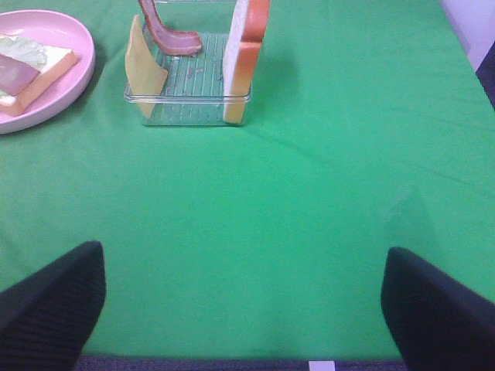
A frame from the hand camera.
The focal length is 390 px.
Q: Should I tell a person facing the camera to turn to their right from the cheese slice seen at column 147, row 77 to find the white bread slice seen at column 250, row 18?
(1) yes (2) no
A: 2
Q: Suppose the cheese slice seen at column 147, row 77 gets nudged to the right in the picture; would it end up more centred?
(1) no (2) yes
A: 2
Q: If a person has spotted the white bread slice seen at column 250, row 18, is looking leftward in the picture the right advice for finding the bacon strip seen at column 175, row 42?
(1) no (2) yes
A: 2
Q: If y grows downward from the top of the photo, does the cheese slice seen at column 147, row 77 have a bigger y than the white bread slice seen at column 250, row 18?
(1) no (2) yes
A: 2
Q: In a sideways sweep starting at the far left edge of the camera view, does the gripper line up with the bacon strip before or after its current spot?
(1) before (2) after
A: 1
